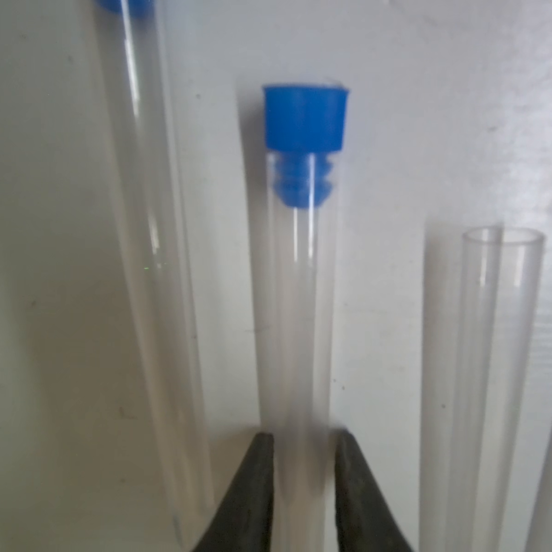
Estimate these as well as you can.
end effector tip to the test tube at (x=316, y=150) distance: 8.1 centimeters
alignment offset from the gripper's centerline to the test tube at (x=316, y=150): right: 0.2 centimeters and up: 8.1 centimeters
